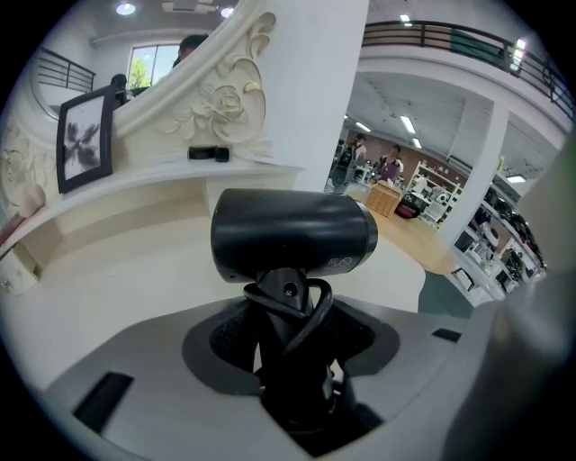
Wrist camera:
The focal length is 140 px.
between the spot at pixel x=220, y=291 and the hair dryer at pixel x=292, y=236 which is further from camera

the spot at pixel x=220, y=291

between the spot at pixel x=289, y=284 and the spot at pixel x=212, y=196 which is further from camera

the spot at pixel x=212, y=196

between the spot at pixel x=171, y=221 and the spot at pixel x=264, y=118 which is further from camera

the spot at pixel x=264, y=118

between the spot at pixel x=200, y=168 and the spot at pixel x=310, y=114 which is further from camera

the spot at pixel x=310, y=114

